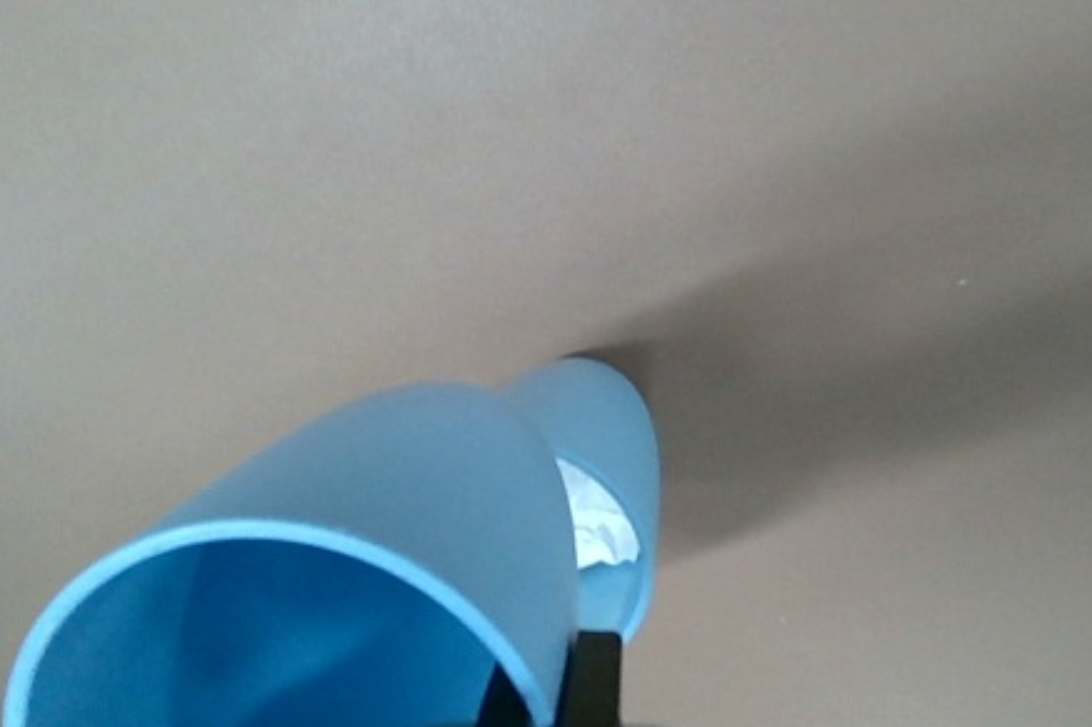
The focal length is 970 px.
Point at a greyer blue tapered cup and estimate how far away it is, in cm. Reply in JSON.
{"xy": [328, 608], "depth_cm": 20.3}
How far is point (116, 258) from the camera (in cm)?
37.8
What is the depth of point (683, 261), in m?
0.348
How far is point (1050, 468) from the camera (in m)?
0.352
